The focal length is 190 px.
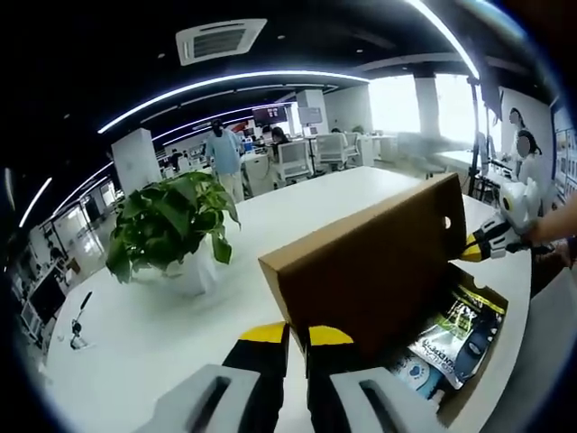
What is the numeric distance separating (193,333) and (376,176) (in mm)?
1112

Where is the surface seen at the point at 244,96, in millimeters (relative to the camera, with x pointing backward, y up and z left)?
(-4408, 4114, 1569)

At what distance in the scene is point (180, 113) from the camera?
386.5 centimetres

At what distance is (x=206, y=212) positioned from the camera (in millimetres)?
404

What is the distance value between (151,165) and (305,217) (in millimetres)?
5351

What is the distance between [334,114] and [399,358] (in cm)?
667.0

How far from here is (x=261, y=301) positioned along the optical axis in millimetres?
389

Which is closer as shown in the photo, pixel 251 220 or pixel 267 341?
pixel 267 341

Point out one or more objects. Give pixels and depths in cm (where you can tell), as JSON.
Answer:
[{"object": "packet", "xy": [458, 327]}, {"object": "lid", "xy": [370, 275]}, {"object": "potted green plant", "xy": [167, 221], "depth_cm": 28.8}, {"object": "table", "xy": [153, 334], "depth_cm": 31.6}]

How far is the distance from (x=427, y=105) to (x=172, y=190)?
5.123 metres

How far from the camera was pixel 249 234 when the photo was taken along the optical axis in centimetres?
64.9

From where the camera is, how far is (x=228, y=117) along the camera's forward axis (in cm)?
503.7

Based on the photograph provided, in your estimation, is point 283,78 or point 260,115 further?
point 283,78

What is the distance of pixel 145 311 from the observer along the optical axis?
37.8cm

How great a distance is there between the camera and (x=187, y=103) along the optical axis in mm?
3367

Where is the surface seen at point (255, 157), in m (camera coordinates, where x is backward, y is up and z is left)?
(-2.794, 1.234, 0.665)

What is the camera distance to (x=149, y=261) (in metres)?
0.271

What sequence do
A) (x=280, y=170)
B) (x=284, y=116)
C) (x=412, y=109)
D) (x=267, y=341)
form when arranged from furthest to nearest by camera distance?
(x=412, y=109), (x=284, y=116), (x=280, y=170), (x=267, y=341)
